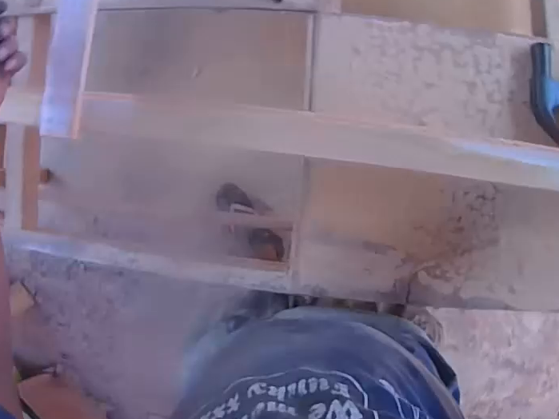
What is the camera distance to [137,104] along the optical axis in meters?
1.35

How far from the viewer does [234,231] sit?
1.36 meters

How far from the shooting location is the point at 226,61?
1.23 meters

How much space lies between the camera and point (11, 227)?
24.81 inches

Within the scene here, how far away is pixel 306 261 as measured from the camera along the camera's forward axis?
59.5 cm

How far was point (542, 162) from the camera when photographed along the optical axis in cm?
43.0

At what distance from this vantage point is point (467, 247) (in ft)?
1.89
